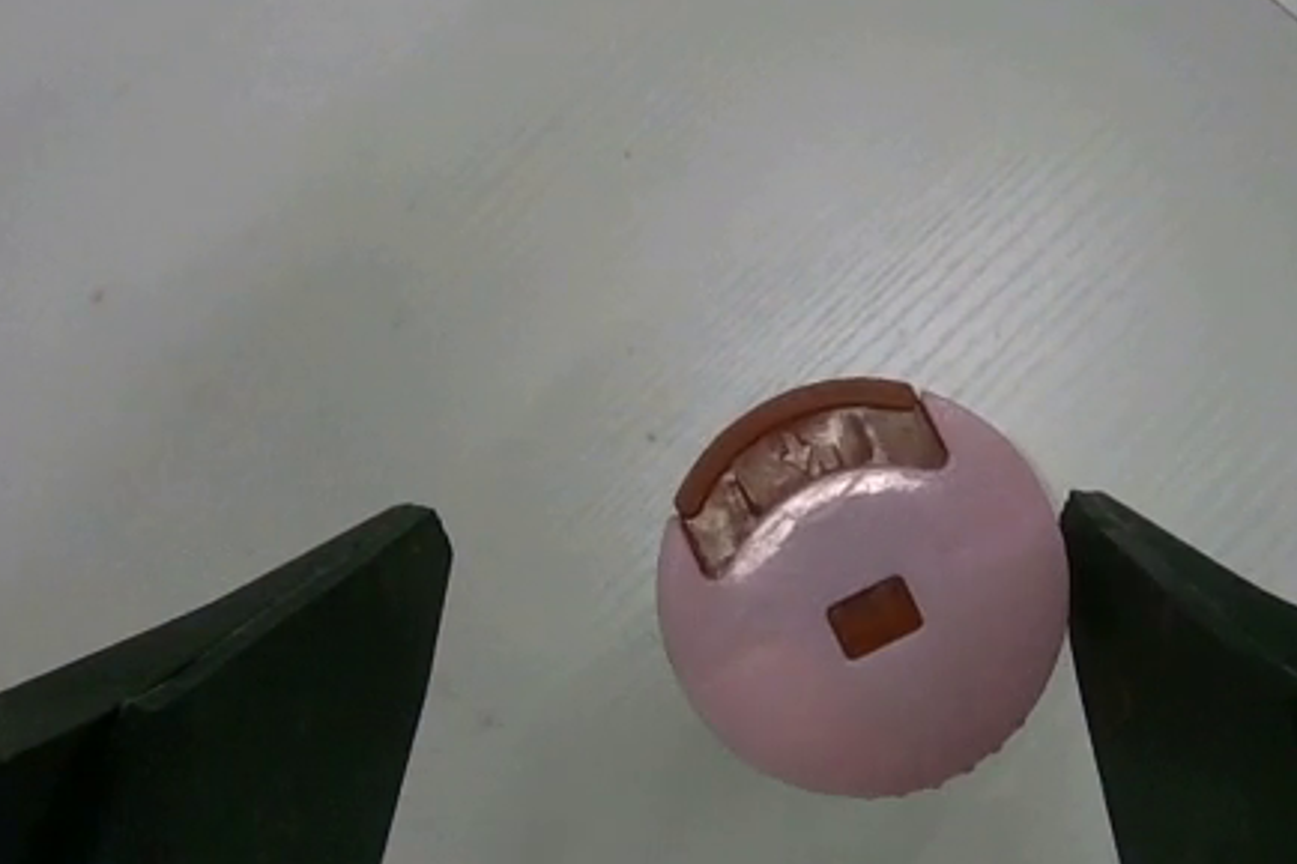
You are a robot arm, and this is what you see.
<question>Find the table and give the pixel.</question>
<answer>(279, 7)</answer>
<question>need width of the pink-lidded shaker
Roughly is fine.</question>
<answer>It measures about 0.05 meters.</answer>
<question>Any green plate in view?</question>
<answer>No</answer>
